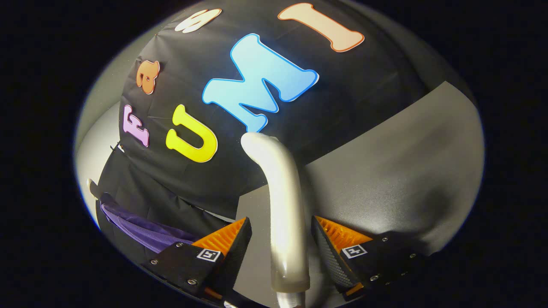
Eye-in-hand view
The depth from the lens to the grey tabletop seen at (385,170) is 0.127 metres.
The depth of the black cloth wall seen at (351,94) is 0.395 metres.
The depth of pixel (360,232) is 0.110 metres.
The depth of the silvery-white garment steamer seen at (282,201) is 0.137 metres.
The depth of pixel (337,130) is 0.498 metres.
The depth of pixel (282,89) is 0.404 metres.
